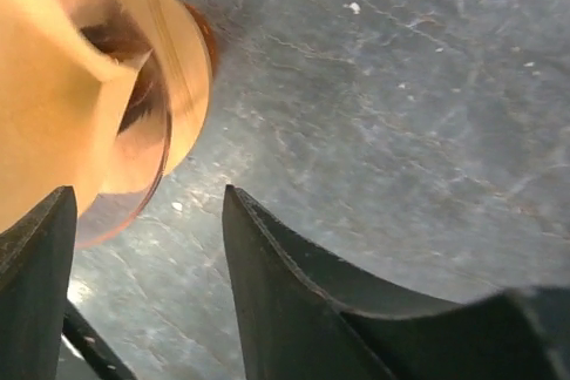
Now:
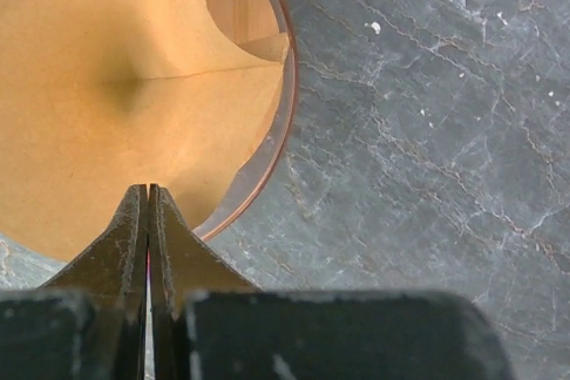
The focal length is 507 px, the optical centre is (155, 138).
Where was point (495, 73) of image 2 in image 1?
[473, 46]
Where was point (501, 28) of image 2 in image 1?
[479, 2]
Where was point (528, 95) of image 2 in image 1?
[507, 66]
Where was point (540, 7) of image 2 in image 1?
out of view
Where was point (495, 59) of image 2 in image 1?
[473, 32]
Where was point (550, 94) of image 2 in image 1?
[529, 64]
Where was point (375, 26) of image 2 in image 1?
[354, 6]
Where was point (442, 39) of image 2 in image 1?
[420, 15]
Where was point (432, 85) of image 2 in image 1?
[411, 60]
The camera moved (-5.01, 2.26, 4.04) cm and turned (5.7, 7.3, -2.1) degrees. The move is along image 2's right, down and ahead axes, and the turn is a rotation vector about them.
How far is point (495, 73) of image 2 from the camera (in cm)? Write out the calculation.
Same point in image 1: (473, 46)
Lens distortion: small
With the camera's turn undone = (473, 46) rotated by (-5.7, -7.3, 2.1) degrees = (388, 111)
Parallax in x = 388 - 495 = -107 px
Pixels from centre = 388 - 155 = 233 px
Depth = (focal length * move right - pixels from centre * move ahead) / parallax = (507 * (-5.01) - 233 * 4.04) / (-107) = (-2540.07 - 941.32) / (-107) = -3481.39 / (-107) = 32.5 cm
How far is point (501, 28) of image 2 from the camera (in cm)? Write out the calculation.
Same point in image 1: (479, 2)
Lens distortion: small
With the camera's turn undone = (479, 2) rotated by (-5.7, -7.3, 2.1) degrees = (393, 72)
Parallax in x = 393 - 501 = -108 px
Pixels from centre = 393 - 155 = 238 px
Depth = (focal length * move right - pixels from centre * move ahead) / parallax = (507 * (-5.01) - 238 * 4.04) / (-108) = (-2540.07 - 961.52) / (-108) = -3501.59 / (-108) = 32.4 cm
